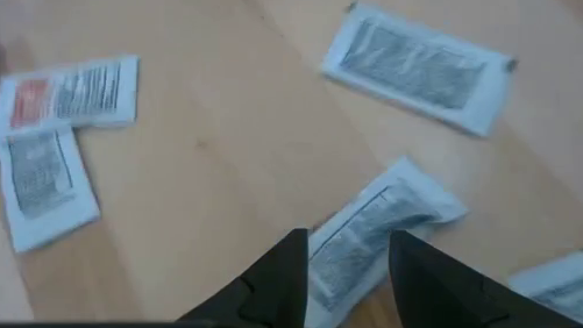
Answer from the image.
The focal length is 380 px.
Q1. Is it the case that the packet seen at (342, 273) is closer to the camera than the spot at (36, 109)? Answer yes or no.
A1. Yes

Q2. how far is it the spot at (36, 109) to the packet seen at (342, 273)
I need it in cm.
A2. They're about 14.4 cm apart.

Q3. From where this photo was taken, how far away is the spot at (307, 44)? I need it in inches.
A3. I'd estimate 5.8 in.

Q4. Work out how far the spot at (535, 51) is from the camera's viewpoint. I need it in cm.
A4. Roughly 12.6 cm.

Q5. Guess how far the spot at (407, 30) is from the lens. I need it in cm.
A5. It's about 13.9 cm away.

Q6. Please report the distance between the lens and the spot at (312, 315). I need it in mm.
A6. Roughly 117 mm.

